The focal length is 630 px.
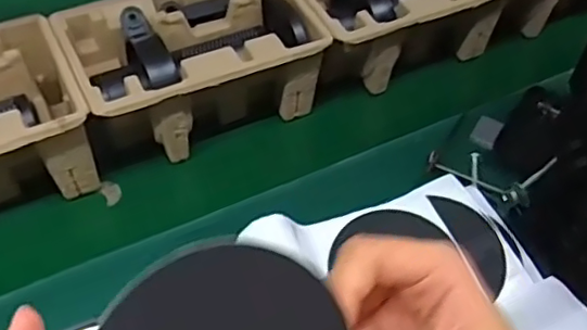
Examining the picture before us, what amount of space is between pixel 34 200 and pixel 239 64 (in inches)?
8.81

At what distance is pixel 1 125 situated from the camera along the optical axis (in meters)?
0.51

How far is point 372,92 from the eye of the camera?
68.7 centimetres

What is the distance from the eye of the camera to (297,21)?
0.61 m

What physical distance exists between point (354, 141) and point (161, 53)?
254 millimetres

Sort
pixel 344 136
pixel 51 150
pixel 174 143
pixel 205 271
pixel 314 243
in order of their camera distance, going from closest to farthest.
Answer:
pixel 205 271 → pixel 314 243 → pixel 51 150 → pixel 174 143 → pixel 344 136

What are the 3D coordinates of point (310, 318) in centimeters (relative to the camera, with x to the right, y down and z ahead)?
(0.6, 5.3, 21.9)

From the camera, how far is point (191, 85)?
1.808ft

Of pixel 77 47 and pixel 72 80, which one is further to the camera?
pixel 77 47

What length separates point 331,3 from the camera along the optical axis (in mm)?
683

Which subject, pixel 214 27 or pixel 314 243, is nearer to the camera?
pixel 314 243

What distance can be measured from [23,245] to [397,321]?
44.4cm

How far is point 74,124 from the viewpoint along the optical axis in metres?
0.52

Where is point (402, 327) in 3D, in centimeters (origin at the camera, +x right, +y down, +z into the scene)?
(4.5, 6.8, 26.4)

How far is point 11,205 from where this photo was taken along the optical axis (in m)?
0.59

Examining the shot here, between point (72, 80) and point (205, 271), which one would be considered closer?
point (205, 271)

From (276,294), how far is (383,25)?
1.452 ft

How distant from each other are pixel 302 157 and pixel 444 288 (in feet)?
1.58

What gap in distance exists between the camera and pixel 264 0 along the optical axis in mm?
649

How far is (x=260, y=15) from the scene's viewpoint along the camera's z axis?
643 mm

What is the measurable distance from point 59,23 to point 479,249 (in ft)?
1.37

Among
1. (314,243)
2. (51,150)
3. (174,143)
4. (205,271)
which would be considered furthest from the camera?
(174,143)

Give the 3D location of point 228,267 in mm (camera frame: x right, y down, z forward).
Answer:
(-21, 33, 206)
